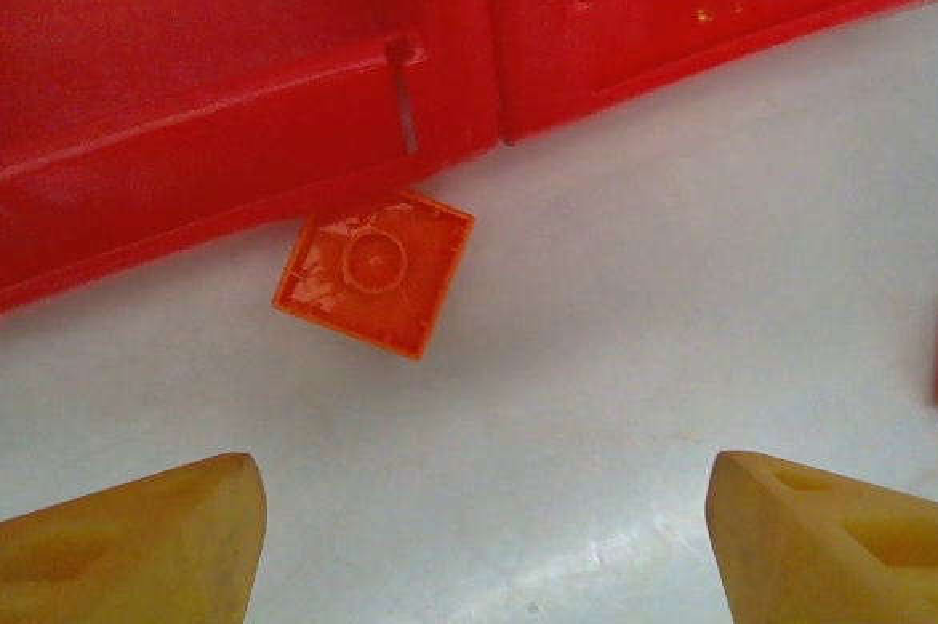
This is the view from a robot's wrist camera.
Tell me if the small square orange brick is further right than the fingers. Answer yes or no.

no

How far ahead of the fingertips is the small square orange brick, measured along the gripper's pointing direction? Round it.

4 cm

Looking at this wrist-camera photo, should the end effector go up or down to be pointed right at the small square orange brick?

up

